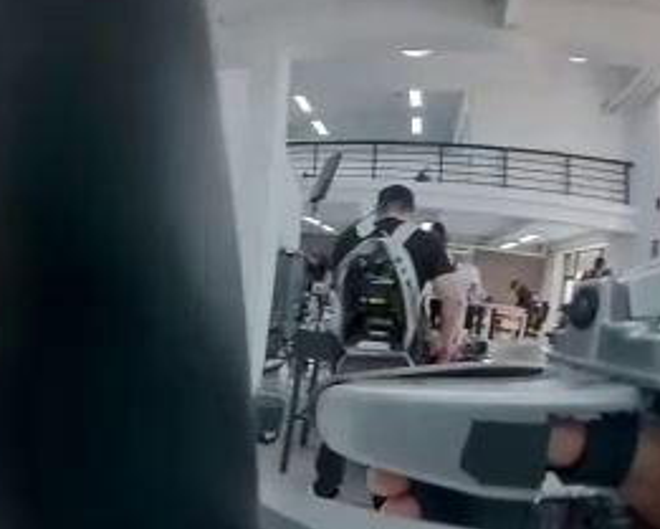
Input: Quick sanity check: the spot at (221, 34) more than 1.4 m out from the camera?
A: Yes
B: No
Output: A
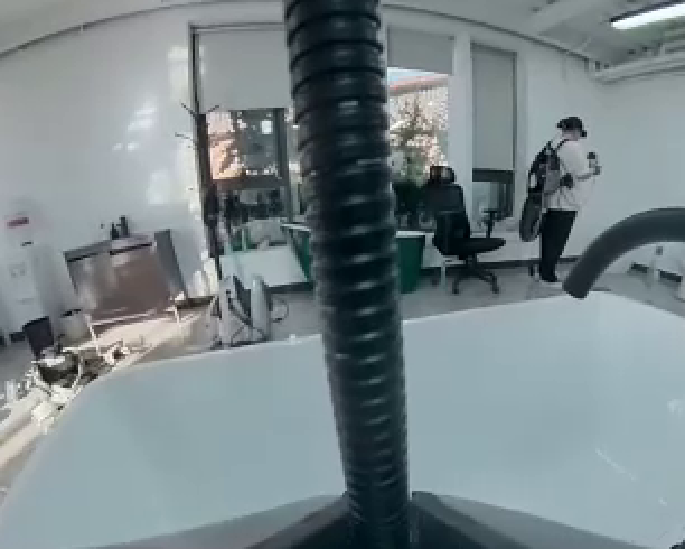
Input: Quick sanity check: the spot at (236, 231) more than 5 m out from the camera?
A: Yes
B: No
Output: B
